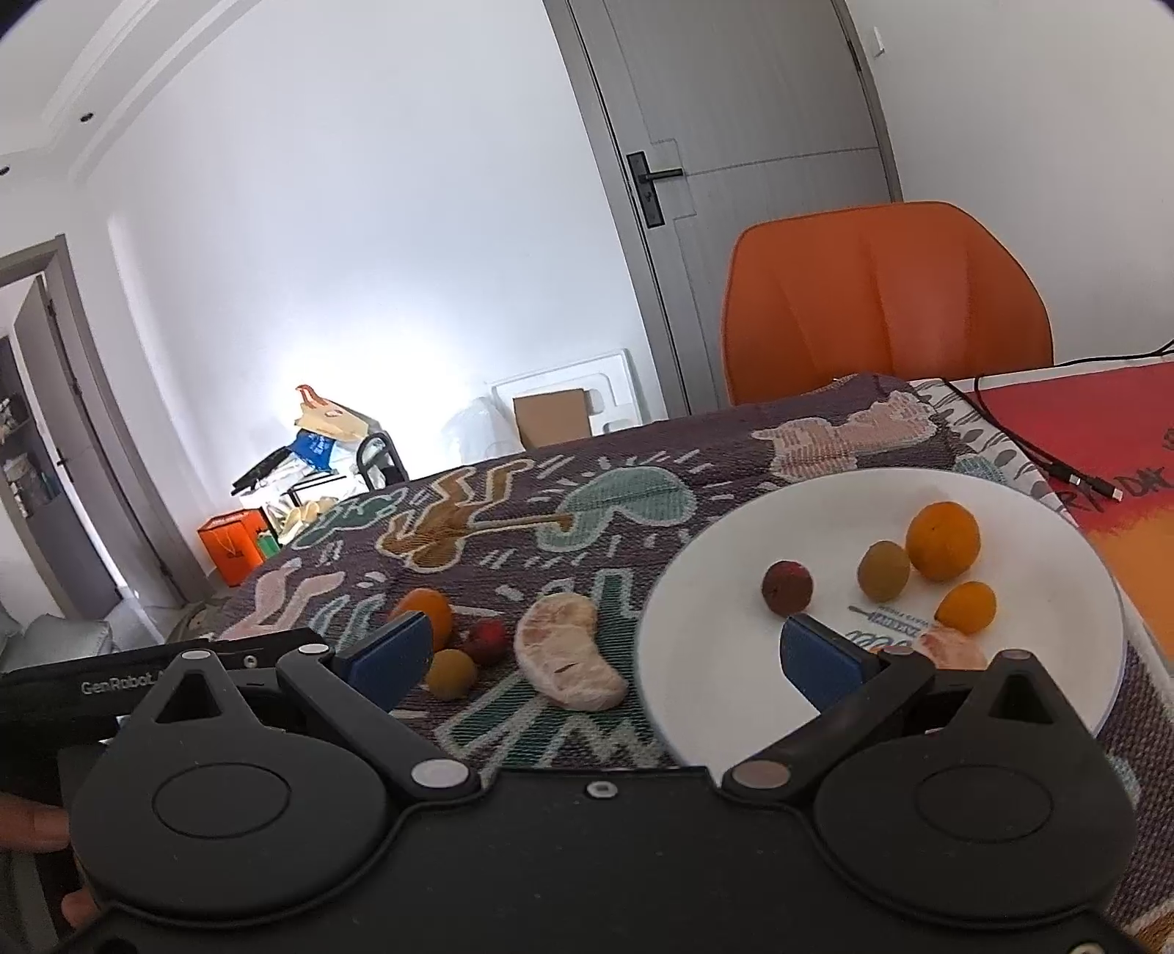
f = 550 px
The longer of the small orange fruit at (943, 541) and the tiny orange fruit at (968, 607) in real life is the small orange fruit.
Since the white plate at (719, 697) won't move, the tiny orange fruit at (968, 607) must go to the left in the image to meet it.
The photo shows the peeled segment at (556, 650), relative to the tiny orange fruit at (968, 607), on the left.
The position of the peeled segment at (556, 650), relative to the small orange fruit at (943, 541) in the camera's left/right, up/down and forward/back directions, is 17.9 cm left, 5.5 cm down and 4.3 cm forward.
